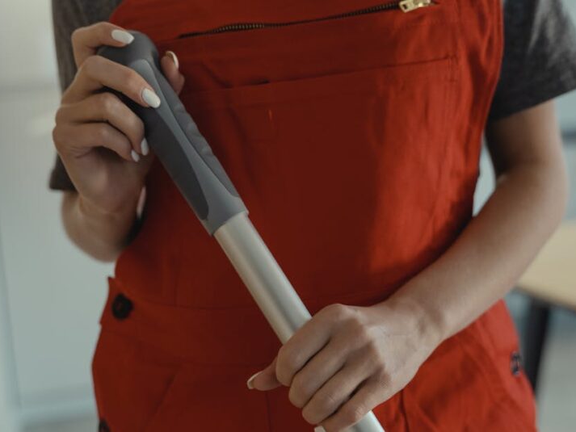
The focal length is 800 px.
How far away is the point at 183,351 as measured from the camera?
25.2 inches

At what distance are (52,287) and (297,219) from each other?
1.75 m

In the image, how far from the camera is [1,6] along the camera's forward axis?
2.05m

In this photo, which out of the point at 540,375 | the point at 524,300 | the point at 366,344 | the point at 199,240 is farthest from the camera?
the point at 524,300

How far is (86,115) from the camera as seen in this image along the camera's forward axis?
0.56 metres

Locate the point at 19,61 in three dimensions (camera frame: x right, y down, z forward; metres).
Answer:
(-0.71, -0.41, 2.11)

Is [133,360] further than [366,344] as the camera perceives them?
Yes

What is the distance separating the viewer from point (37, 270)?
2202mm

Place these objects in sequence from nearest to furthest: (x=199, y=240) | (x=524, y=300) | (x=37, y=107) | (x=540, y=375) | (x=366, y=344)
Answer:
(x=366, y=344), (x=199, y=240), (x=540, y=375), (x=37, y=107), (x=524, y=300)

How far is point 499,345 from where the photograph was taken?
683 millimetres

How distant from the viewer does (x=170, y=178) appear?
646 mm

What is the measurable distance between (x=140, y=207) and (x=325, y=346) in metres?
0.25

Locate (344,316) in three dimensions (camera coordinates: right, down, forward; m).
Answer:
(0.04, 0.07, 0.54)

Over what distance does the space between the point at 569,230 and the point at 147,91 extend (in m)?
1.46

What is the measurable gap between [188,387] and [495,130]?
13.9 inches

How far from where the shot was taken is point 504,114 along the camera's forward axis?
0.69m

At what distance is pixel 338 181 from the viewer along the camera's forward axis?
614mm

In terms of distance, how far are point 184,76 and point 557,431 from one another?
6.20 ft

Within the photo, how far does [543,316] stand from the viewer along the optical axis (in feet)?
5.23

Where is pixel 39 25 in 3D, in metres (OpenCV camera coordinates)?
(-0.66, -0.51, 2.10)

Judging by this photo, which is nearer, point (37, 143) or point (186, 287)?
point (186, 287)

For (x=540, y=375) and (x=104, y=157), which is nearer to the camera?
(x=104, y=157)

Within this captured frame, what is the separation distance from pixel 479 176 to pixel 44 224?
170 cm
